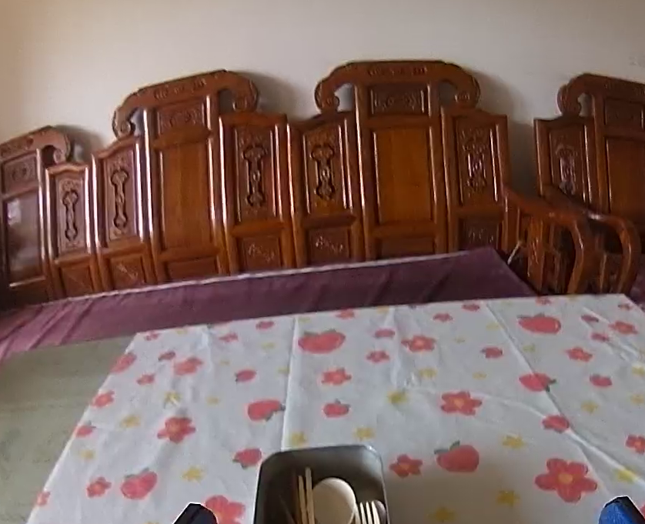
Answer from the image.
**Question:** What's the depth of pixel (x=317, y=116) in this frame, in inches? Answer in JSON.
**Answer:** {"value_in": 58.6}

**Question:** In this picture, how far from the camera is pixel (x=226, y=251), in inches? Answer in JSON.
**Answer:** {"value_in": 60.3}

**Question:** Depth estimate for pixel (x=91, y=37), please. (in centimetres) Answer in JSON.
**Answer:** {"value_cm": 146.0}

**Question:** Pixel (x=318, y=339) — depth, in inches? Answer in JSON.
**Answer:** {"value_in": 31.1}

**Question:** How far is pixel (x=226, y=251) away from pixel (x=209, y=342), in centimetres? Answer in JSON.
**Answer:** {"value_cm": 72.9}

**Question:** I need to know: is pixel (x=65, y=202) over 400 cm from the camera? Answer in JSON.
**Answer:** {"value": false}

